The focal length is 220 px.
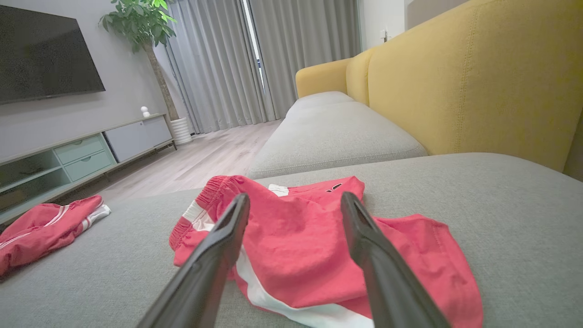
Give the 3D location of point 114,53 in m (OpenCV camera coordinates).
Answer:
(-2.157, -1.569, 2.626)

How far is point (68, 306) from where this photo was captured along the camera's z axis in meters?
0.255

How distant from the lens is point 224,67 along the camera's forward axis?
3.567 m

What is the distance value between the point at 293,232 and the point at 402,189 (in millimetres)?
195

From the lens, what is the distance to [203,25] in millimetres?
3356

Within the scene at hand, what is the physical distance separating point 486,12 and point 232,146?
2381mm

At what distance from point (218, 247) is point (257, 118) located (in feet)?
13.063

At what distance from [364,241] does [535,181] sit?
0.408 metres

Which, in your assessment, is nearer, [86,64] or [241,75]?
[86,64]

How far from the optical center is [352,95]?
207.1 centimetres

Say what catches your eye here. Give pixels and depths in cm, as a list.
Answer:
- TV cabinet (81, 155): 184.1 cm
- potted plant (140, 27): 265.2 cm

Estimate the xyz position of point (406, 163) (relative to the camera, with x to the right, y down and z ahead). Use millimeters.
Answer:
(230, -38, 446)

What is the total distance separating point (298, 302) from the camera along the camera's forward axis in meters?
0.188

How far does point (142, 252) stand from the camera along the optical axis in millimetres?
319

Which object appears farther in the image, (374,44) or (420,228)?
(374,44)

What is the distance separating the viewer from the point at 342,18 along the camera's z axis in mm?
3136

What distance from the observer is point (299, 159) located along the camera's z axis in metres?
0.674

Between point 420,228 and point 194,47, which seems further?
point 194,47
